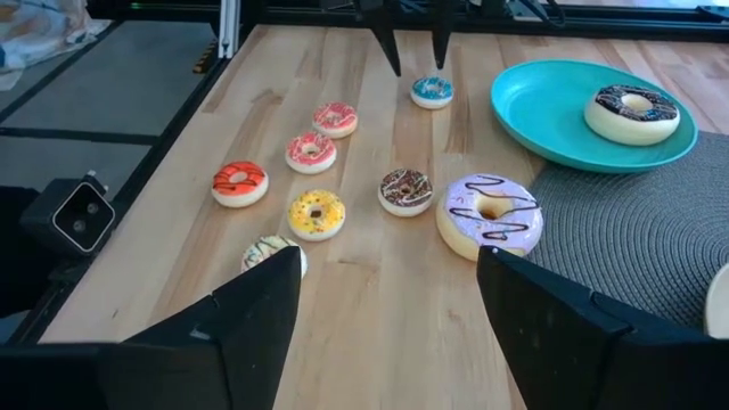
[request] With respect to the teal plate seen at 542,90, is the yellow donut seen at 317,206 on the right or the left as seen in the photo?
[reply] left
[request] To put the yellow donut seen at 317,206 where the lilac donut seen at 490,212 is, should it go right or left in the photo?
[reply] right
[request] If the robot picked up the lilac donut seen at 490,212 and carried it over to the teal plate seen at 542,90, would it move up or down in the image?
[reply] up
